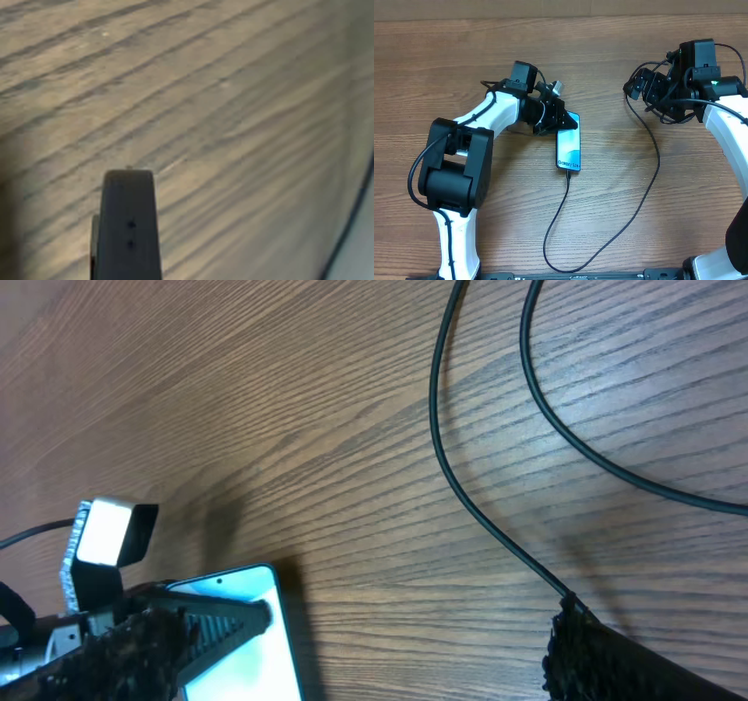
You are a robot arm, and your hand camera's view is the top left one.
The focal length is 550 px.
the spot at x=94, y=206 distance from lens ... 12.8 centimeters
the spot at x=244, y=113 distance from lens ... 18.1 centimeters
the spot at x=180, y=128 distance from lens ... 15.2 centimeters
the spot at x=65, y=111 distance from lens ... 11.2 centimeters
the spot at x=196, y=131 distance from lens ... 15.9 centimeters
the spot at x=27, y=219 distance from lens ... 11.1 centimeters
